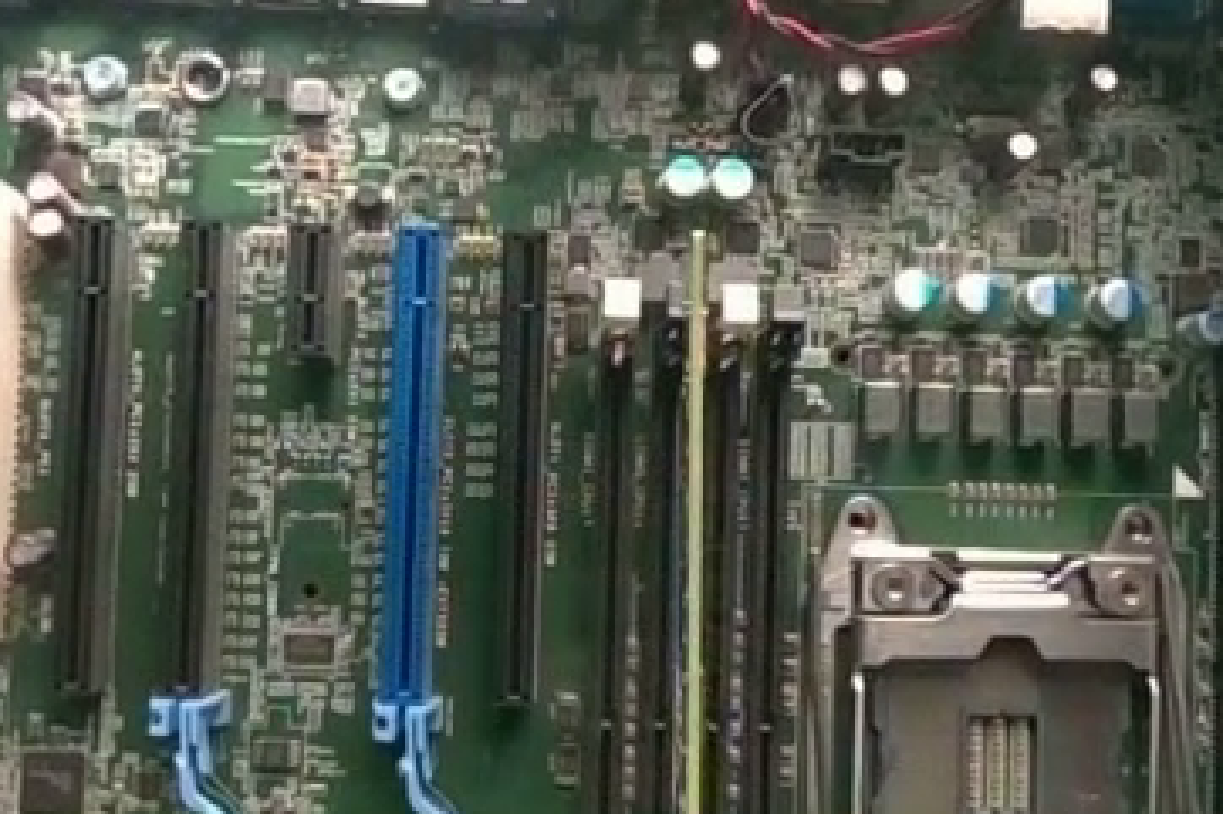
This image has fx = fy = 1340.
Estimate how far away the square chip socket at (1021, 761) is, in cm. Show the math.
Real span ≈ 7.7 cm
Opposite edges: (811, 754), (1193, 768)
Apparent span = √((1193 - 811)² + (768 - 754)²) = 382 px
Distance = focal length × real span / apparent span = 1340 × 7.7 / 382 = 27.0 cm
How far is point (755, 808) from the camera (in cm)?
25.7
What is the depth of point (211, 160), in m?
0.262
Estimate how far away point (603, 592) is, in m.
0.259
